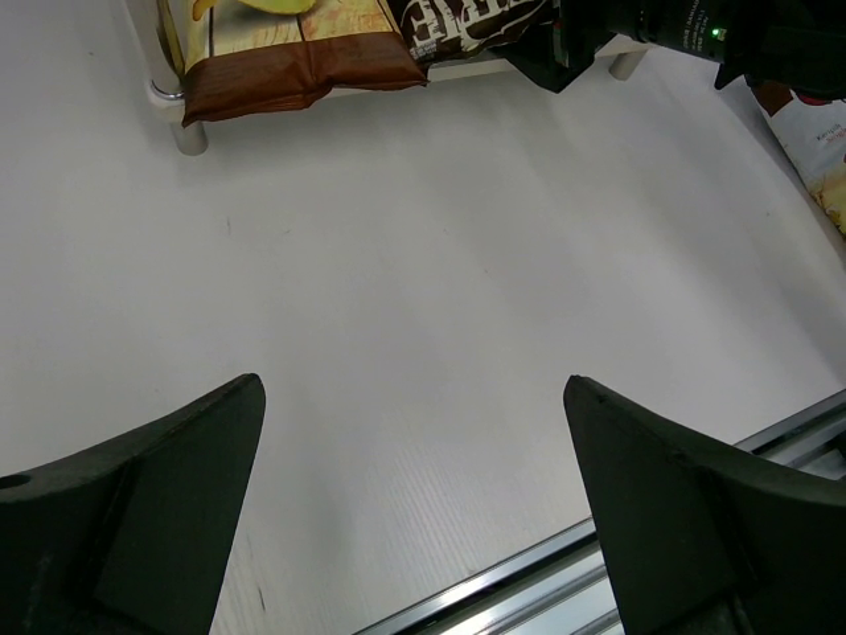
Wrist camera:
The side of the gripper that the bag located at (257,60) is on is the left.
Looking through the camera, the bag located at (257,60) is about 35.0 cm away.
